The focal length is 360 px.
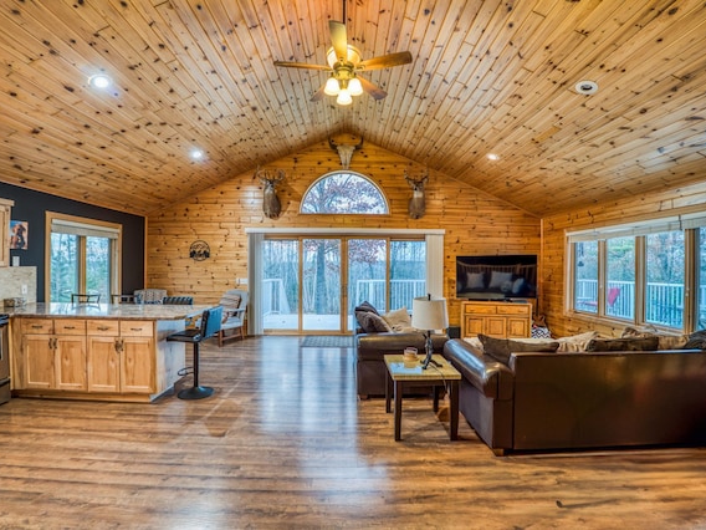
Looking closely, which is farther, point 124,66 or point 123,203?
point 123,203

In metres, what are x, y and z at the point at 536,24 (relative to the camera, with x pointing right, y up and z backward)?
(1.44, 1.90, -2.85)

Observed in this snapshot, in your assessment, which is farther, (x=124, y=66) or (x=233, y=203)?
(x=233, y=203)

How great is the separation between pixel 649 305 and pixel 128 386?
6.66 metres

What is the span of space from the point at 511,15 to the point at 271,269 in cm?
582

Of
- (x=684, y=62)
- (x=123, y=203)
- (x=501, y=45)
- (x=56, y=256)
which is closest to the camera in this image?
(x=684, y=62)

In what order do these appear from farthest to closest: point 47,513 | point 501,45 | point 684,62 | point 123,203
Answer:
point 123,203, point 501,45, point 684,62, point 47,513

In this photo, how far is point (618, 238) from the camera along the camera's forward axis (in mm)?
5501

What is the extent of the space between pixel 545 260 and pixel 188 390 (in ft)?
22.1

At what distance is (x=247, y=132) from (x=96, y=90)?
7.63ft

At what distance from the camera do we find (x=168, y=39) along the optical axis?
3088mm

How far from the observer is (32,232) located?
4726mm

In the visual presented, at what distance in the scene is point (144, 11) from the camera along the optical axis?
9.00 feet

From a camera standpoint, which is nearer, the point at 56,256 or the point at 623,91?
the point at 623,91

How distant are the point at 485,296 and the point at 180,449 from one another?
18.3 feet

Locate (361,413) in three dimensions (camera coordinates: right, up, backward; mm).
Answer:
(76, -1470, -3535)

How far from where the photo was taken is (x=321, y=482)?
241 centimetres

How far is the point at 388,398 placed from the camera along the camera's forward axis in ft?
11.7

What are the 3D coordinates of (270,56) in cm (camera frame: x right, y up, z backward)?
(-89, 224, -382)

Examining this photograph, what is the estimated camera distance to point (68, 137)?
3903 millimetres

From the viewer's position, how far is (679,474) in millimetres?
2559

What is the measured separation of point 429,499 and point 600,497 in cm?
110

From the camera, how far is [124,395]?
375 cm
